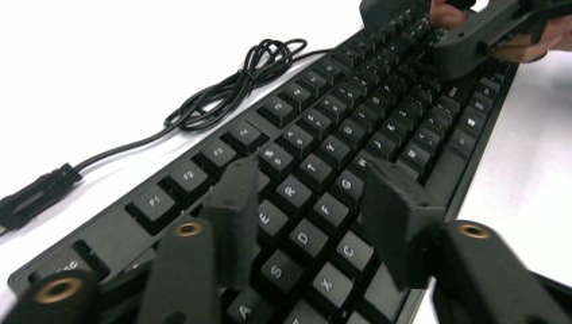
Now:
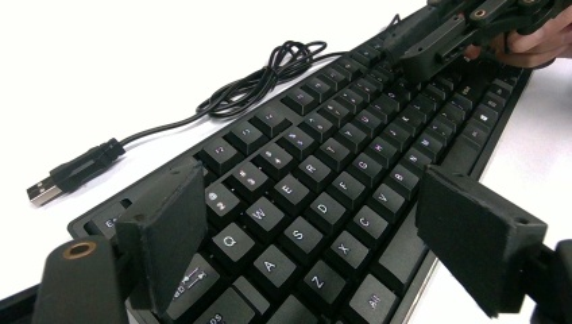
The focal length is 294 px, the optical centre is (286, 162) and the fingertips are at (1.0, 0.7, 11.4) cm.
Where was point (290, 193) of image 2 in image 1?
[268, 223]
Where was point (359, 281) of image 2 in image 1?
[343, 320]
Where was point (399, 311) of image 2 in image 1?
out of view
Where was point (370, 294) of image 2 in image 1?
out of view
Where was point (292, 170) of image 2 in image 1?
[269, 195]
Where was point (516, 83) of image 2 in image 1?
[502, 81]
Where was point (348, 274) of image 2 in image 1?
[331, 313]
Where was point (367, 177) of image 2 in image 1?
[351, 198]
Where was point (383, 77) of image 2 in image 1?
[367, 80]
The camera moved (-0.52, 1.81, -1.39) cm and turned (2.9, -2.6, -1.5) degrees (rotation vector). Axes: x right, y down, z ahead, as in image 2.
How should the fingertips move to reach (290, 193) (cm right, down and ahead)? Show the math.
Match in image 1: (268, 223)
Lens distortion: small
Without the rotation = (268, 223) rotated by (-2.9, 2.6, 1.5) degrees = (279, 238)
Parallax in y = 238 - 193 = 45 px
Pixels from centre = 238 - 162 = 76 px
Depth = (focal length × move down - pixels from centre × move ahead) / parallax = (294 × 1.81 - 76 × (-1.39)) / 45 = (532.14 - (-105.64)) / 45 = 637.78 / 45 = 14.2 cm
Right of the camera = (x - centre x) × depth / focal length = (290 - 286) × 14.2 / 294 = 0.2 cm
Down from the camera = (y - centre y) × depth / focal length = (193 - 162) × 14.2 / 294 = 1.5 cm
From the fingertips = (right, down, depth) - fingertips = (0.2, 1.5, 14.2) - (1.0, 0.7, 11.4) = (-0.8, 0.8, 2.8) cm
Between the fingers? no
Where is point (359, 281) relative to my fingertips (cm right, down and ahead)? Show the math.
Match in image 1: (343, 320)
Lens distortion: small
Without the rotation = (343, 320) rotated by (-2.9, 2.6, 1.5) degrees = (354, 343)
Parallax in y = 343 - 281 = 62 px
Pixels from centre = 343 - 162 = 181 px
Depth = (focal length × move down - pixels from centre × move ahead) / parallax = (294 × 1.81 - 181 × (-1.39)) / 62 = (532.14 - (-251.59)) / 62 = 783.73 / 62 = 12.6 cm
Right of the camera = (x - centre x) × depth / focal length = (359 - 286) × 12.6 / 294 = 3.1 cm
Down from the camera = (y - centre y) × depth / focal length = (281 - 162) × 12.6 / 294 = 5.1 cm
From the fingertips = (right, down, depth) - fingertips = (3.1, 5.1, 12.6) - (1.0, 0.7, 11.4) = (2.1, 4.4, 1.2) cm
Between the fingers? no
